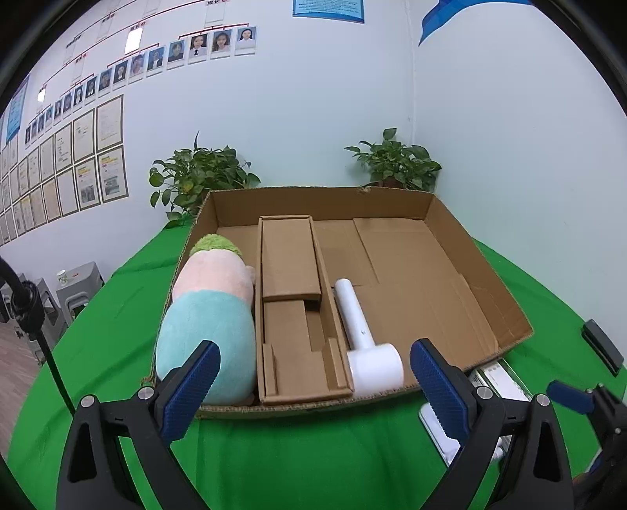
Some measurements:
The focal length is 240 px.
Need the farther of the shallow cardboard box at (482, 275) and the cardboard insert at (290, 314) from the camera. Tell me briefly.
Answer:
Farther: the shallow cardboard box
Could you figure out which of the white hair dryer at (365, 341) and pixel (178, 398) is farther away? Answer in a sentence.
Answer:
It would be the white hair dryer at (365, 341).
Between pixel (139, 245) and the long white-and-green box at (498, 381), which is at greater depth? Answer in a sentence.
Answer:
My answer is pixel (139, 245).
What's the z-distance of the plush toy at (212, 310) from the camera? Tell me briefly.
Answer:
Maybe 17.6 cm.
Between pixel (452, 292) and pixel (165, 92), which is at greater depth? Answer in a sentence.
Answer:
Pixel (165, 92) is further away.
